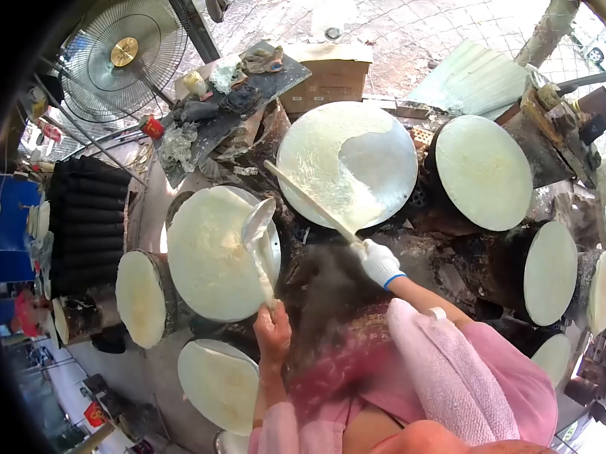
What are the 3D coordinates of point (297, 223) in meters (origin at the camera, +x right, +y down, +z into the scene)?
(-0.020, -0.012, 0.856)

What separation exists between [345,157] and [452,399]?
0.58 m

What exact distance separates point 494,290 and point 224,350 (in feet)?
3.38

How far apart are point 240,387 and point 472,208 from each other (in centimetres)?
88.8

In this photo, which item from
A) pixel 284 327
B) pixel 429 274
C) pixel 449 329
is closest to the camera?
pixel 449 329

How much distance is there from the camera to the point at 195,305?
63.3cm

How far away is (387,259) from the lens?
1.665ft

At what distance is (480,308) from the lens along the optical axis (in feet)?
2.78

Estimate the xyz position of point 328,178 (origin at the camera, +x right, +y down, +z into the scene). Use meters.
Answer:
(0.064, -0.128, 0.604)

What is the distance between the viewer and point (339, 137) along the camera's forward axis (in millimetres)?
610

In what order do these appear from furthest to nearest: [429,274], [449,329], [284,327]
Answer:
[429,274]
[284,327]
[449,329]

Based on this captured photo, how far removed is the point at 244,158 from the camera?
80.7 centimetres

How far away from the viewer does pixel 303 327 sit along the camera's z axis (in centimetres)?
129.8

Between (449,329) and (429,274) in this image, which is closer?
(449,329)

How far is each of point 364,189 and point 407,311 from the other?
0.35m

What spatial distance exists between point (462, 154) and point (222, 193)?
2.277 ft

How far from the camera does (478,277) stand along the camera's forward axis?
0.79m

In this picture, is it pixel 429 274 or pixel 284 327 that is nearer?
pixel 284 327

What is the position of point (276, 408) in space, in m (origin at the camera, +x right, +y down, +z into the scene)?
(-0.045, 0.226, 0.227)

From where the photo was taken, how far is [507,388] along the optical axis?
0.400 feet

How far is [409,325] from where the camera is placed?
28.0 cm

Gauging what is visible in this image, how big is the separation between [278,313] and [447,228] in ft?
2.36
